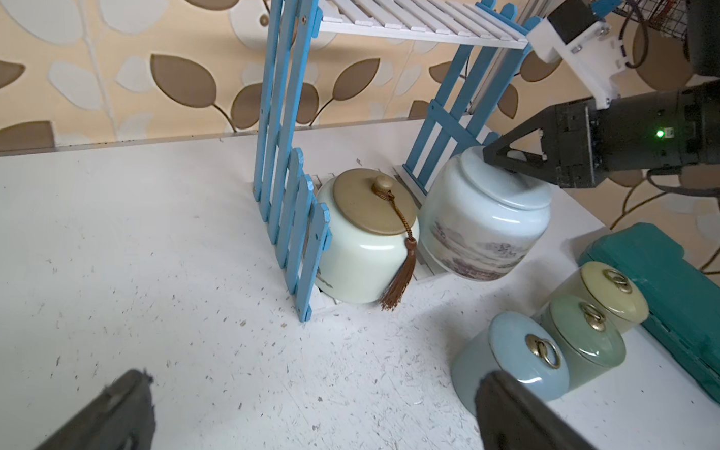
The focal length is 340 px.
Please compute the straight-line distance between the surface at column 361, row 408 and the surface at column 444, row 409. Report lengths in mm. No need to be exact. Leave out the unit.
94

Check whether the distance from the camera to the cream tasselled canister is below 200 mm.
No

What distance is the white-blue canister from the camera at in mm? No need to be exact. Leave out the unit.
365

